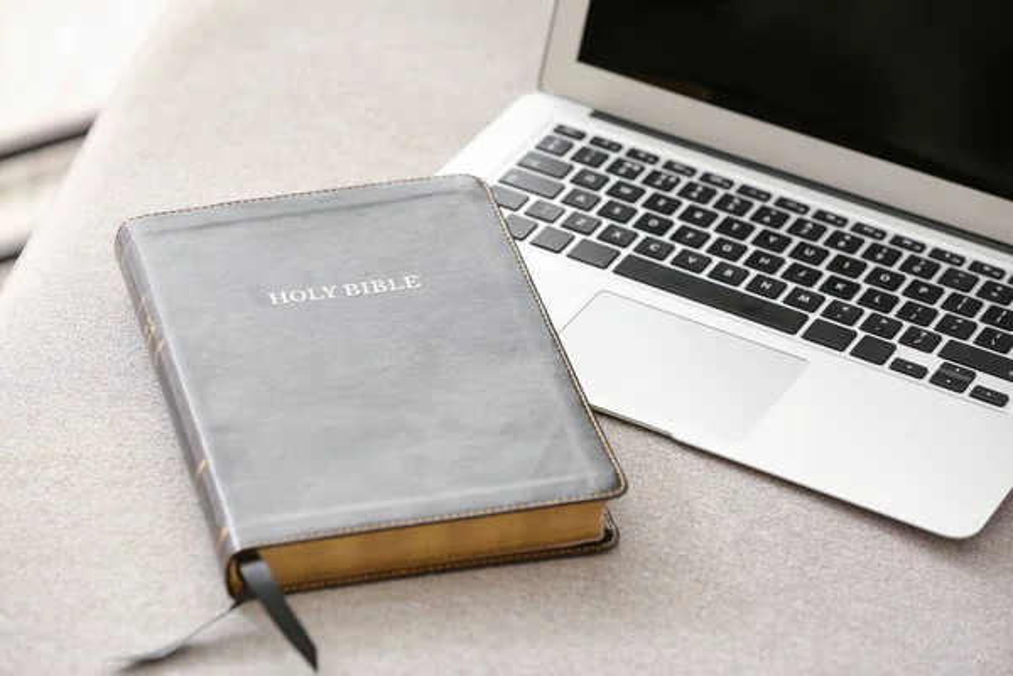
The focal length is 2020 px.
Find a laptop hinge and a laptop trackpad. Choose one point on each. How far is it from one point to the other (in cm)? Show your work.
Laptop hinge: at (807, 181), depth ≈ 92.9 cm
Laptop trackpad: at (674, 369), depth ≈ 82.3 cm
Difference across the image ≈ 11.0 cm
Depth difference = 92.9 - 82.3 = 10.6 cm
Distance = sqrt(difference across the image^2 + depth difference^2) = sqrt(11.0^2 + 10.6^2) = 15.3 cm
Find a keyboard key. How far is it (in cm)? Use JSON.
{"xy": [711, 294], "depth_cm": 86.1}
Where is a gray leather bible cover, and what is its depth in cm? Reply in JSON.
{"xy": [360, 364], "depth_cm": 76.9}
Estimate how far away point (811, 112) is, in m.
0.91
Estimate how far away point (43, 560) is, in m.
0.74
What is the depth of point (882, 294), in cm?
86.3
